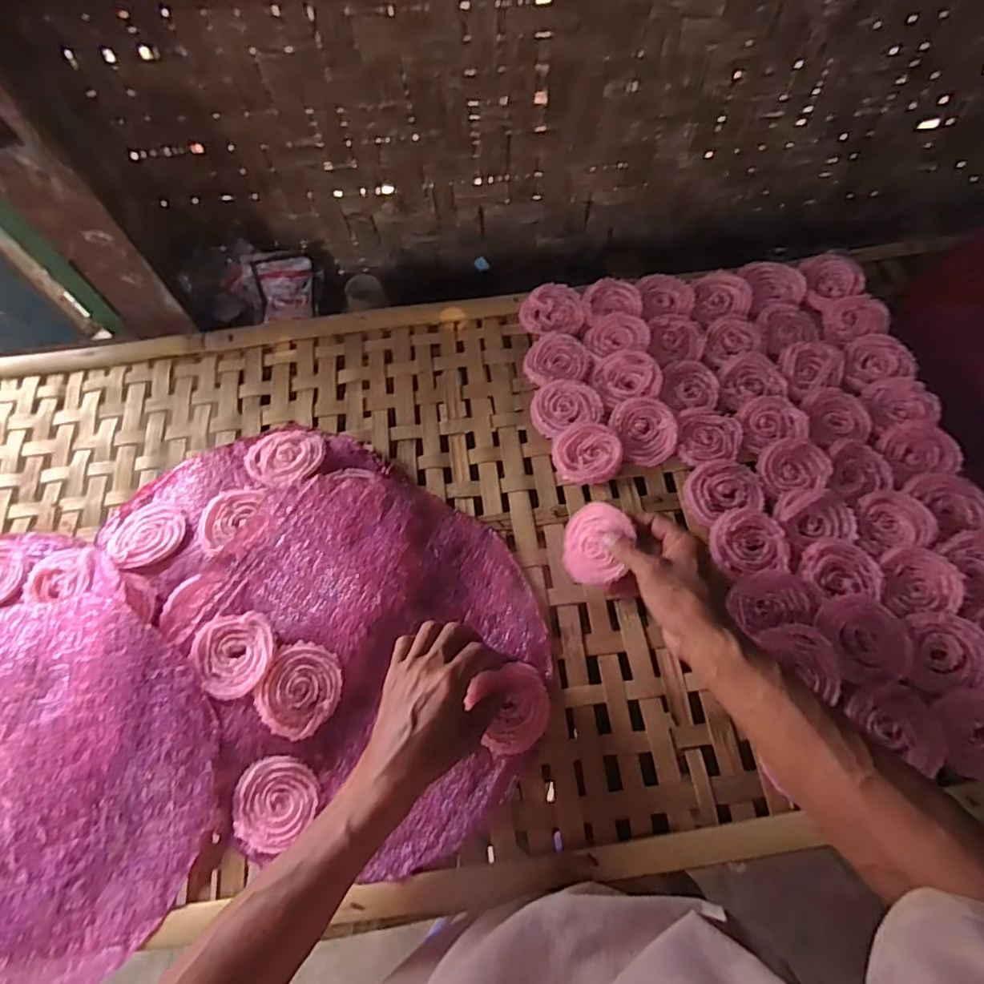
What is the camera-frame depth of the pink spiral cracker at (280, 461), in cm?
59.7
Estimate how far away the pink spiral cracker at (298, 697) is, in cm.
49.3
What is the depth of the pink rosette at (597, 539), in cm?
51.0
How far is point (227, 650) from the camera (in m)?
0.499
